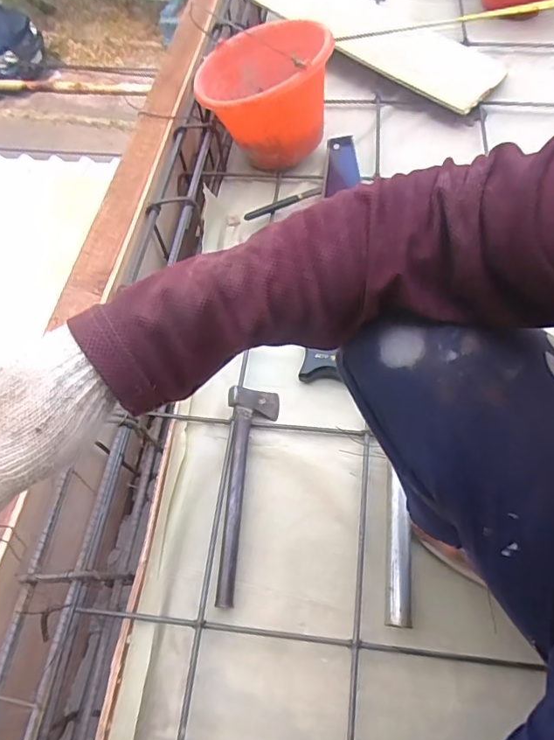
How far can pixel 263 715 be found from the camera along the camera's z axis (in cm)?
53.9

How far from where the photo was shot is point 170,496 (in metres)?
0.64

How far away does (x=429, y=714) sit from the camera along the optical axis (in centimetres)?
53.6

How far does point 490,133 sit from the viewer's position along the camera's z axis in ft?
3.51

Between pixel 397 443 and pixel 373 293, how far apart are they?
0.12m

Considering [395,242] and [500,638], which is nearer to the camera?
[395,242]

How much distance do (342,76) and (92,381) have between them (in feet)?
3.52

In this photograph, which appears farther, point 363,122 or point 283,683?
point 363,122

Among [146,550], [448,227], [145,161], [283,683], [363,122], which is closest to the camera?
[448,227]

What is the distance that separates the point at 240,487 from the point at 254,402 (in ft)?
0.39

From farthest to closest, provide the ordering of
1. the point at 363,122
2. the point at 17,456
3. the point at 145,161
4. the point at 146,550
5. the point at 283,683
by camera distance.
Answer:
the point at 363,122, the point at 145,161, the point at 146,550, the point at 283,683, the point at 17,456

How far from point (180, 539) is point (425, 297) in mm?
453

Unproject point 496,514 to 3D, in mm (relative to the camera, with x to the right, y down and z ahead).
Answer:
(156, 103, 351)

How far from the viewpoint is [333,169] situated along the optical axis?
1008 millimetres

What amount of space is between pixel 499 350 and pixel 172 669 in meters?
0.49

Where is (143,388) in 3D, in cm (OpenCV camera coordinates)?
(-7.7, 1.1, 28.7)

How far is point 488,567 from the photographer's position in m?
0.38

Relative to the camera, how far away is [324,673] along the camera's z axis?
0.55m

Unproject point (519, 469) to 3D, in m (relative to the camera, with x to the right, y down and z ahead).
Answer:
(0.161, 0.066, 0.330)

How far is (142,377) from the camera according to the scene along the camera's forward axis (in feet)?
0.92

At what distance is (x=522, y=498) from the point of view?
0.34 meters

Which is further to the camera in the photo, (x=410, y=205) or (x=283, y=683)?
(x=283, y=683)

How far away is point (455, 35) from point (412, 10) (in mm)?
262
